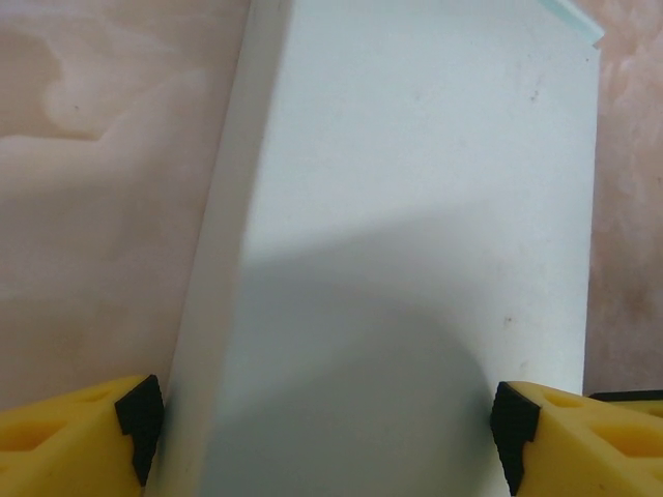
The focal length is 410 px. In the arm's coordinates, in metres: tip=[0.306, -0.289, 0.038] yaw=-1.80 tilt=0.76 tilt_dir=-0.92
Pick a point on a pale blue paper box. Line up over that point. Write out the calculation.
Pale blue paper box: at (414, 186)
Spot straight below the gripper: (328, 400)
Offset right in the picture ≈ 0.012 m
Offset up in the picture ≈ 0.049 m
Picture right, in the arm's axes = (cos(yaw), sin(yaw)) = (cos(-1.80), sin(-1.80)) = (-0.227, -0.974)
Picture up, in the arm's axes = (-sin(yaw), cos(yaw)) = (0.974, -0.227)
Move = offset right × picture right + offset up × picture up = 0.012 × (-0.227, -0.974) + 0.049 × (0.974, -0.227) = (0.045, -0.023) m
New position = tip + move = (0.306, -0.289) + (0.045, -0.023) = (0.351, -0.312) m
Length of the move = √(0.045² + (-0.023)²) = 0.051 m
Already lined up (within 0.02 m)? 0.051 ≥ 0.02, so no
